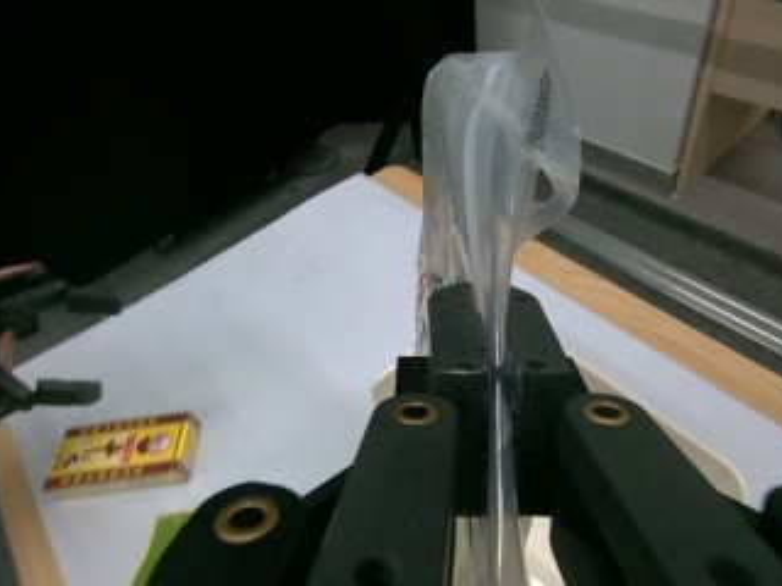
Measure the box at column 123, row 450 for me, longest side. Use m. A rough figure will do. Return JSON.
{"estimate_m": 0.13}

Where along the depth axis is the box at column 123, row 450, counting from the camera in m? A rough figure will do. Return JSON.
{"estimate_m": 0.47}

